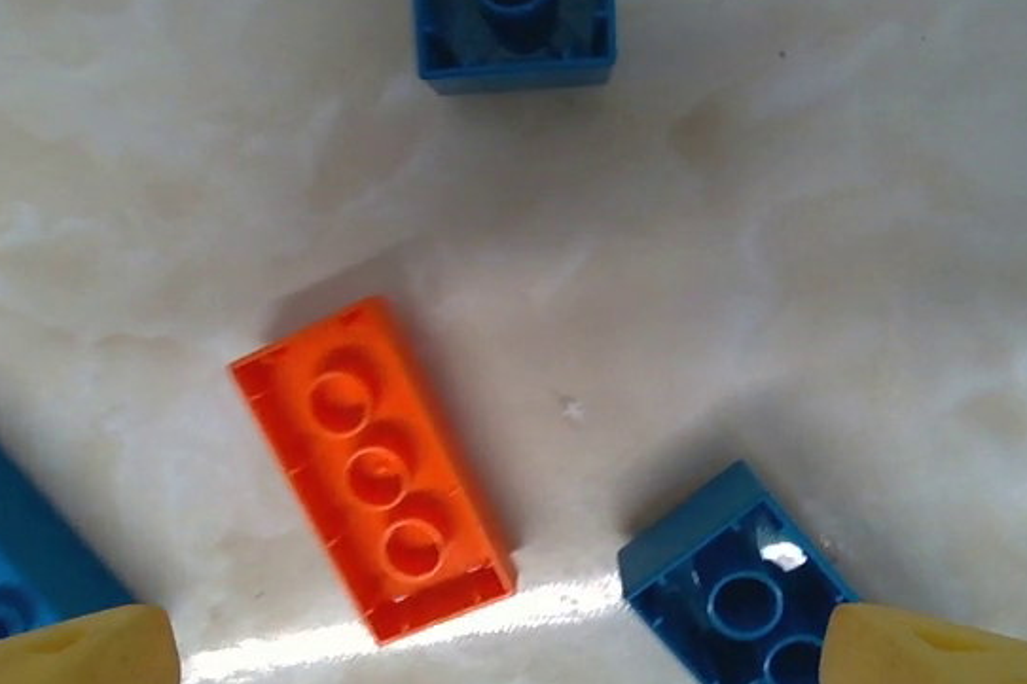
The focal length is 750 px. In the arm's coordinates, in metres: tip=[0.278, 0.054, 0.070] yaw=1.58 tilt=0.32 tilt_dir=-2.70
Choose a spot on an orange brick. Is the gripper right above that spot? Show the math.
Orange brick: at (349, 417)
Spot straight below the gripper: (536, 485)
Gap right in the picture ≈ -0.036 m
Gap up in the picture ≈ 0.015 m
Picture right, in the arm's axes = (cos(yaw), sin(yaw)) = (cos(1.58), sin(1.58)) = (-0.009, 1.000)
Picture up, in the arm's axes = (-sin(yaw), cos(yaw)) = (-1.000, -0.009)
Move = gap right * picture right + gap up * picture up = -0.036 * (-0.009, 1.000) + 0.015 * (-1.000, -0.009) = (-0.015, -0.036) m
Target = tip + move = (0.278, 0.054) + (-0.015, -0.036) = (0.263, 0.018) m
Length of the move = sqrt((-0.015)^2 + (-0.036)^2) = 0.039 m
Lined up (within 0.02 m)? 0.039 >= 0.02, so no
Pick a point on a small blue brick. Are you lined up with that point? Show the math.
Small blue brick: at (724, 578)
Spot straight below the gripper: (536, 485)
Gap right in the picture ≈ 0.034 m
Gap up in the picture ≈ -0.008 m
Picture right, in the arm's axes = (cos(yaw), sin(yaw)) = (cos(1.58), sin(1.58)) = (-0.009, 1.000)
Picture up, in the arm's axes = (-sin(yaw), cos(yaw)) = (-1.000, -0.009)
Move = gap right * picture right + gap up * picture up = 0.034 * (-0.009, 1.000) + (-0.008) * (-1.000, -0.009) = (0.008, 0.034) m
Target = tip + move = (0.278, 0.054) + (0.008, 0.034) = (0.286, 0.088) m
Length of the move = sqrt(0.008^2 + 0.034^2) = 0.035 m
Lined up (within 0.02 m)? 0.035 >= 0.02, so no
